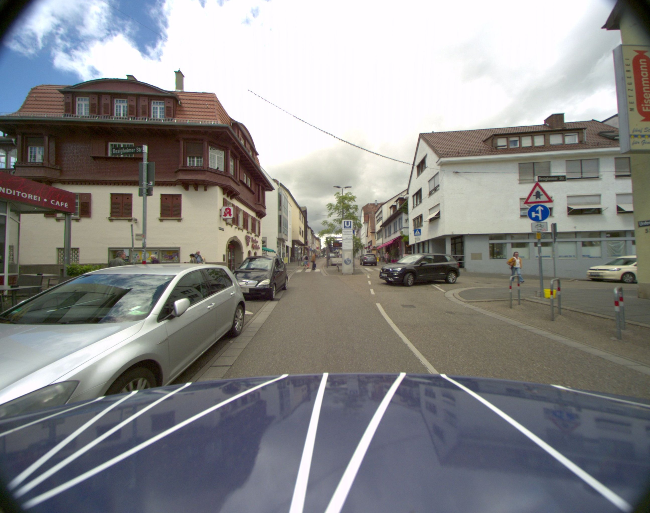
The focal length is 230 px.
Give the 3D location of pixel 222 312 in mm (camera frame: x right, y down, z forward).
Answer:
(-1699, 883, 3739)

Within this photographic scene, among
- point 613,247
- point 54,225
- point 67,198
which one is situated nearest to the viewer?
point 67,198

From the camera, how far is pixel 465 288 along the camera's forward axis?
1102 cm

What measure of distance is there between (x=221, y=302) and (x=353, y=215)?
56.3 feet

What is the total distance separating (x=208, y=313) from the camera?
3387 millimetres

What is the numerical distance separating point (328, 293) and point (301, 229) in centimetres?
3853

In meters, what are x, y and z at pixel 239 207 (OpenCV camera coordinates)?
(-6.82, -4.03, 17.91)

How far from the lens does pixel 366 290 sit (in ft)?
34.5

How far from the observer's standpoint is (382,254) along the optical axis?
45.4m

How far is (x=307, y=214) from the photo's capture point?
2271 inches

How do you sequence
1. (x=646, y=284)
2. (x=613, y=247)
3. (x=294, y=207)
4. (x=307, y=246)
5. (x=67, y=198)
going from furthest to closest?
(x=307, y=246), (x=294, y=207), (x=613, y=247), (x=67, y=198), (x=646, y=284)

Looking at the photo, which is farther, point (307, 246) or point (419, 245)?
point (307, 246)

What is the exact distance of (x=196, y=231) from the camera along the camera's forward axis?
14.4m

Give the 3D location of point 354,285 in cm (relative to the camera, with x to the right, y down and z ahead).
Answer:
(151, 142, 1212)

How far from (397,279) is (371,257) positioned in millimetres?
17979

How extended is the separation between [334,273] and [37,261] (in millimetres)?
18634

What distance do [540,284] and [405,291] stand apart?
8.73m

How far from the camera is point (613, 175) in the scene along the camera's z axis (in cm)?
1677

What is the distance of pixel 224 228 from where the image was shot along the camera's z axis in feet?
50.6

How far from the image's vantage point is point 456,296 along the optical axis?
893cm

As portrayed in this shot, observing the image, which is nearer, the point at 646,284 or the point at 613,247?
the point at 646,284

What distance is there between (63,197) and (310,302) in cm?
891

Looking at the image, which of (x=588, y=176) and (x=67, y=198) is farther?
(x=588, y=176)
